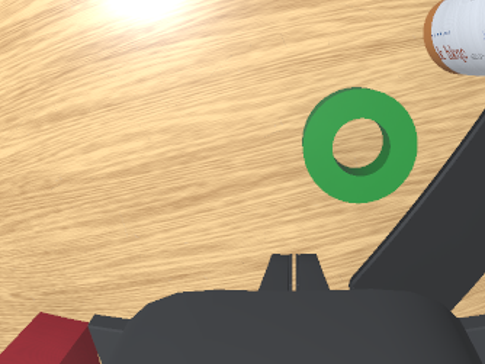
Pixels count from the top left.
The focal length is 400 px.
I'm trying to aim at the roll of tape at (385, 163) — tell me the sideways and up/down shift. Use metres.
Right: 0.050 m, up: 0.012 m.
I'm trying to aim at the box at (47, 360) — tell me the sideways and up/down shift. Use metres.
Left: 0.165 m, down: 0.117 m.
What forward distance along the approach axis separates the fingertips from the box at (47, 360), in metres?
0.030 m.
